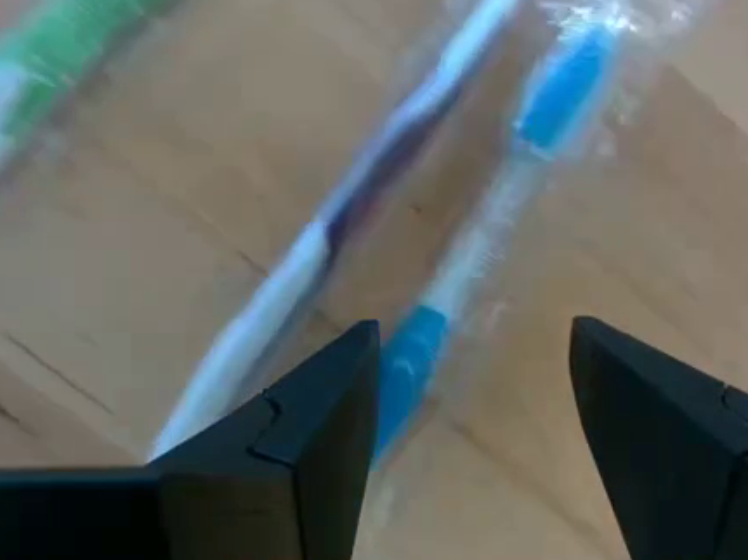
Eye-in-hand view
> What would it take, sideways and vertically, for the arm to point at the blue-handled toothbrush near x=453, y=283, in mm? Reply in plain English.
To point right at the blue-handled toothbrush near x=453, y=283, I need to shift 6 mm to the left and 8 mm up.
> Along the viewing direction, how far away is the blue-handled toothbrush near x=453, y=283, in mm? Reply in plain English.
The z-distance from the camera to the blue-handled toothbrush near x=453, y=283 is 118 mm.
